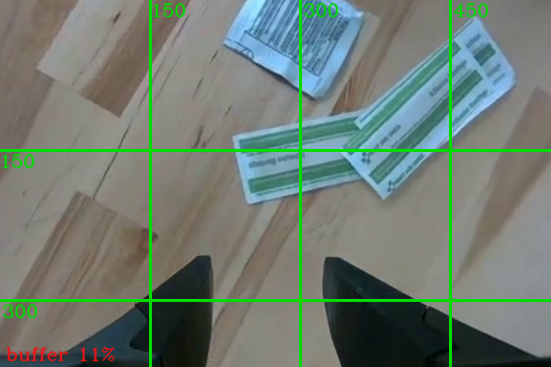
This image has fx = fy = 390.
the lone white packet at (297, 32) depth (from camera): 7.6 in
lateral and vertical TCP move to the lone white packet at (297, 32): Right: 0.8 in, then up: 2.9 in
